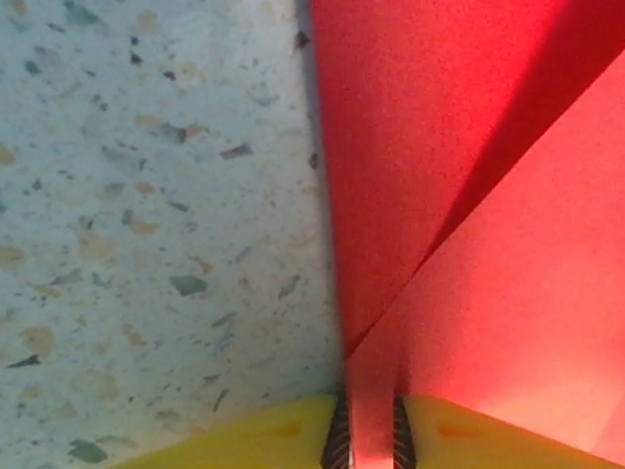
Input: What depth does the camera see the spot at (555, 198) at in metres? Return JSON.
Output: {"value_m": 0.081}
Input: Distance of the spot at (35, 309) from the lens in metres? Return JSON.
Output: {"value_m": 0.072}
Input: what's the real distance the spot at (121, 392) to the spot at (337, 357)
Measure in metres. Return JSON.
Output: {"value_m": 0.029}
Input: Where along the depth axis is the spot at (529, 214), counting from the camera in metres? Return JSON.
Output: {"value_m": 0.081}
